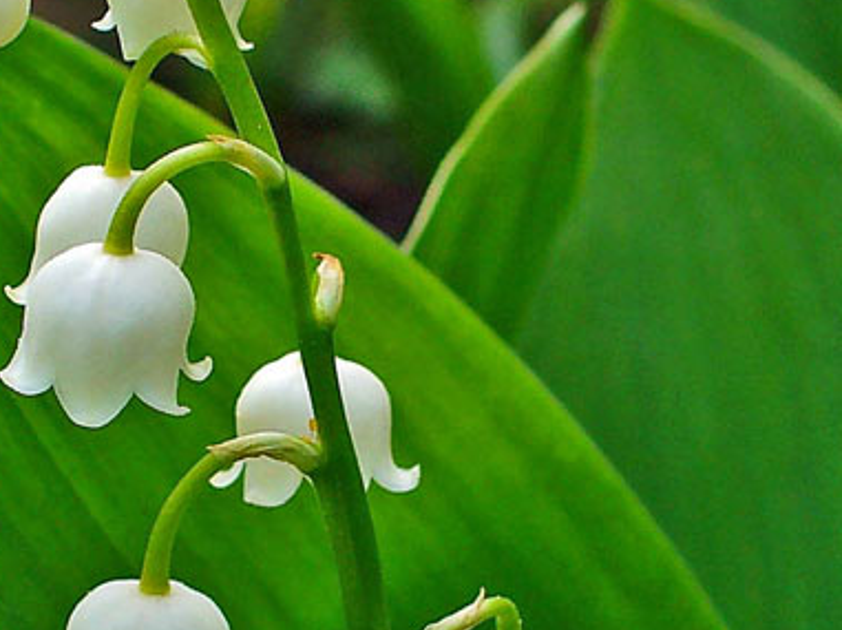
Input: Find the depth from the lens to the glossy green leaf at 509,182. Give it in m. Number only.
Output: 0.153
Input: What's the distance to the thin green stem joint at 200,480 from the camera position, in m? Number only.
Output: 0.107
